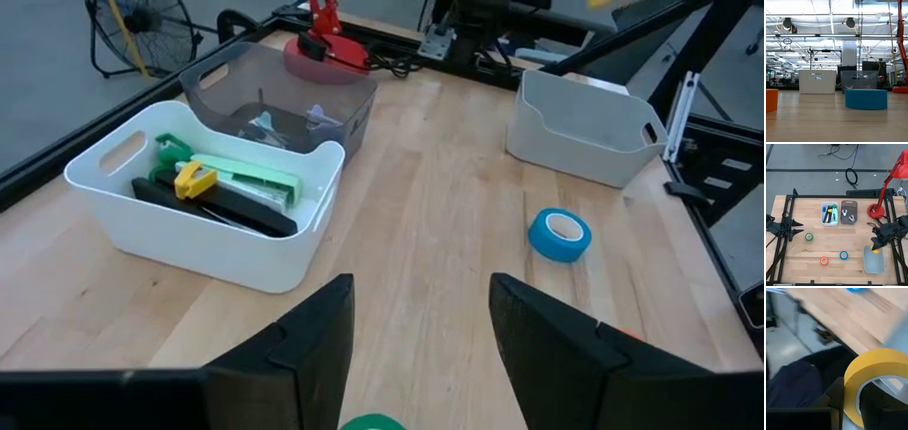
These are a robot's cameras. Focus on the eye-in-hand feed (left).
How far the fingers are from the white bin located at (191,239)? [centimetres] Roughly is fine.
=> 25 cm, roughly.
